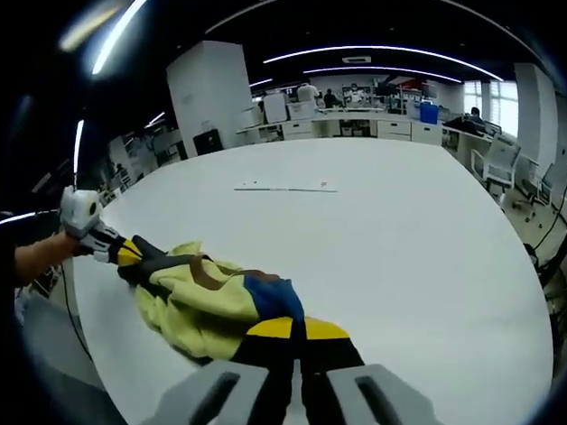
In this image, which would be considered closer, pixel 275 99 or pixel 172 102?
pixel 275 99

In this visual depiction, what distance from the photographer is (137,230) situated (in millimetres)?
481

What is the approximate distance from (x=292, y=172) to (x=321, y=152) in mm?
219

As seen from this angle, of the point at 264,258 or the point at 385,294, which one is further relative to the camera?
the point at 264,258

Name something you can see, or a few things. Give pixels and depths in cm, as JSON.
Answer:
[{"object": "garment", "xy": [199, 304], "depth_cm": 13.7}]

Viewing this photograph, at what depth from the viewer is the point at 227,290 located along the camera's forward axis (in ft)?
0.455

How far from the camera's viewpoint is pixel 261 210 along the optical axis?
40.7 centimetres

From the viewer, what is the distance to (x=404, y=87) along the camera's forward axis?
385.2cm

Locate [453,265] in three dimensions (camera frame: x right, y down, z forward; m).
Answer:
(0.238, 0.069, 0.180)

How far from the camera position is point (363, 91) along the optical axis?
4.515m

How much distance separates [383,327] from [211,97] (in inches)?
121.14

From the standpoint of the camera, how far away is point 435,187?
36.2 cm

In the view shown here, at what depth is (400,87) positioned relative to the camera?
3887mm

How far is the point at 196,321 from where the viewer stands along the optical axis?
0.478ft

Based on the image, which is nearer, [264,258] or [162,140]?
[264,258]

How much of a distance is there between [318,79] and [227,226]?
253.52 inches

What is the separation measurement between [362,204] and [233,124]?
9.590 feet

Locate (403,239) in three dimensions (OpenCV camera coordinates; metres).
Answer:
(0.184, 0.039, 0.250)
